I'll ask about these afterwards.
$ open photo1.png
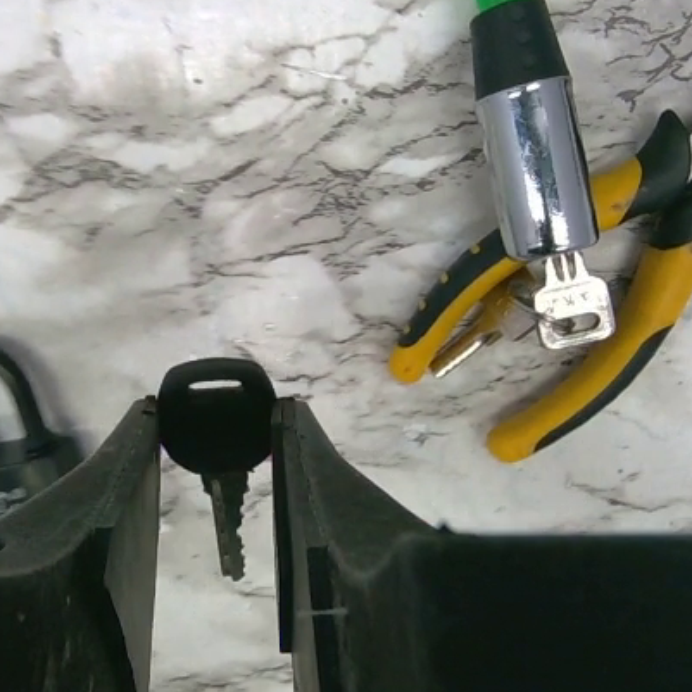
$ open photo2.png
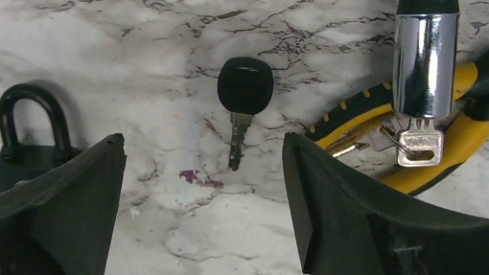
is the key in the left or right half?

Right

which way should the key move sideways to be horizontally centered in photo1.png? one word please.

Left

